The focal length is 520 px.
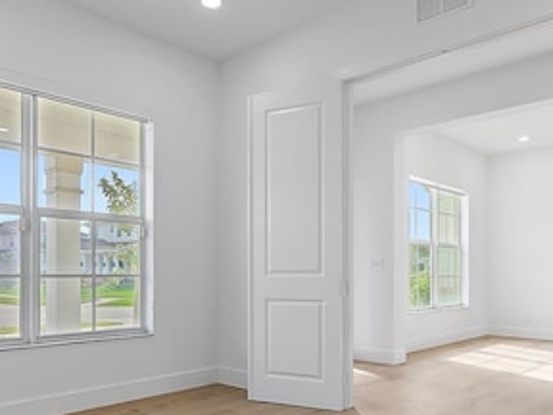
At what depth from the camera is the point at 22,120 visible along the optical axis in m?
3.81

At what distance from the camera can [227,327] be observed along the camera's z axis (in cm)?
463

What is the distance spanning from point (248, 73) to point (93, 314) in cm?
243

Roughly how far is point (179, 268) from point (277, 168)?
4.02 feet

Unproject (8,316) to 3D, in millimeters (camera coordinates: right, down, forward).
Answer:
(-1838, 763, 3571)

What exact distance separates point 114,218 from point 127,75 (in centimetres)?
112

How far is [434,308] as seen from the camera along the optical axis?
7064 millimetres

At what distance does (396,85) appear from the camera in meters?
5.69

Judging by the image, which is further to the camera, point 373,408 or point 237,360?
point 237,360

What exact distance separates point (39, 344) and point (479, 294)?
6.61m

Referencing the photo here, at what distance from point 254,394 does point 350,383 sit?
0.79 meters

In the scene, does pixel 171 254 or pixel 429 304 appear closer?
pixel 171 254

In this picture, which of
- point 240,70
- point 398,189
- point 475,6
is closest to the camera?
point 475,6

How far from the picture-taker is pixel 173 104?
4.65 meters

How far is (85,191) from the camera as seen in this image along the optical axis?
410 cm

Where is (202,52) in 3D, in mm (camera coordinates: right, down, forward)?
(-637, -1311, 4862)

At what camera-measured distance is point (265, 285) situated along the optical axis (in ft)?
13.4

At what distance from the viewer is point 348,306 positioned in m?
3.78

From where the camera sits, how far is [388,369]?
5298mm

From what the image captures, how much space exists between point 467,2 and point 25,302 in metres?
3.47

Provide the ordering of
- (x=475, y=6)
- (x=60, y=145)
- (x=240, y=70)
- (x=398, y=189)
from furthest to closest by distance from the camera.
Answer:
(x=398, y=189)
(x=240, y=70)
(x=60, y=145)
(x=475, y=6)

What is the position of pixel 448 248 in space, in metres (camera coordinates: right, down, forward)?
(2.58, 0.65, 7.72)

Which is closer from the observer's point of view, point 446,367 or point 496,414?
point 496,414
